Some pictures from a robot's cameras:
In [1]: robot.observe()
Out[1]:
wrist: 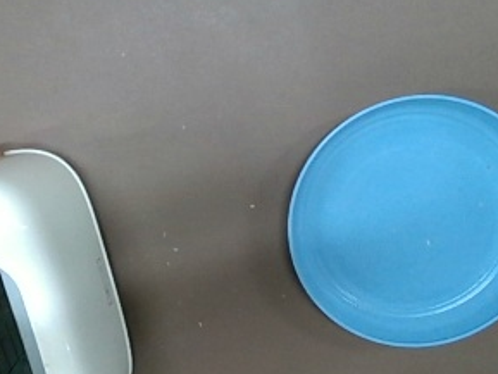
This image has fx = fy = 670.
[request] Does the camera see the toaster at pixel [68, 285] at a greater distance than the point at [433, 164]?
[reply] no
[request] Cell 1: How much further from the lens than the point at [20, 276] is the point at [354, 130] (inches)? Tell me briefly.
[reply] Just about 5.9 inches.
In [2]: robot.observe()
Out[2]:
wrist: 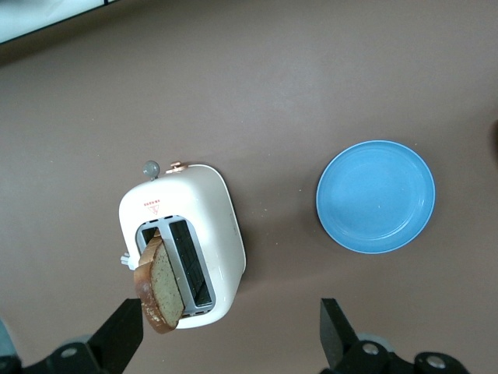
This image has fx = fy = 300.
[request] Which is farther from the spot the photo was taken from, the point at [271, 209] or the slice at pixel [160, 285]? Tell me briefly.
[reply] The point at [271, 209], by depth.
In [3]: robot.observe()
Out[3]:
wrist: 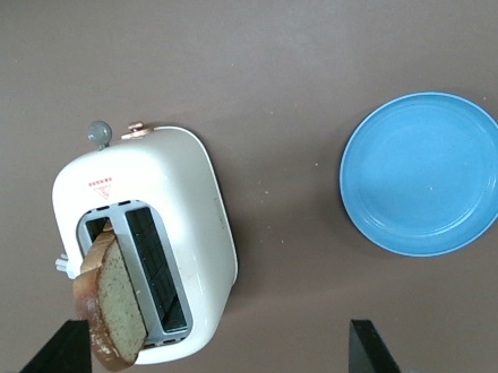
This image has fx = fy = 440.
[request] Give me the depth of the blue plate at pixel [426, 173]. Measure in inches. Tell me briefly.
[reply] About 21.0 inches from the camera.
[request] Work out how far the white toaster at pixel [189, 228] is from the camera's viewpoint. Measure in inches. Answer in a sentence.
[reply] The camera is 16.6 inches from the white toaster at pixel [189, 228].
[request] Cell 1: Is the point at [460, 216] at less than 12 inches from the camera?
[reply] no
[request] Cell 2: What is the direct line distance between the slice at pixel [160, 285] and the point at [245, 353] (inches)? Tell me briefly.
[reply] Roughly 13.7 inches.
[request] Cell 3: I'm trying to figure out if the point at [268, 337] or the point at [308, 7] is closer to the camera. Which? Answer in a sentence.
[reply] The point at [308, 7] is in front.
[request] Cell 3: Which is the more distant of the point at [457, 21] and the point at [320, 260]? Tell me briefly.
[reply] The point at [320, 260].
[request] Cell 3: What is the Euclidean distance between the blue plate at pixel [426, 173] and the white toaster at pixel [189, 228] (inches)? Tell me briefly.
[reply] Close to 11.8 inches.
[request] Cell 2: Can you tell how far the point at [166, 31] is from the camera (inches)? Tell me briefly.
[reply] Approximately 20.4 inches.
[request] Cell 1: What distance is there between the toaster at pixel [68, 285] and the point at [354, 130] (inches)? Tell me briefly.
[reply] Just about 10.0 inches.
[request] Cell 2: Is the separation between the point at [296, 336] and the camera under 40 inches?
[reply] yes
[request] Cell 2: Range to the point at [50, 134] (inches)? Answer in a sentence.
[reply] I'd estimate 22.6 inches.
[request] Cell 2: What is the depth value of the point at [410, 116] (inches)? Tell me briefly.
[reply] About 20.0 inches.
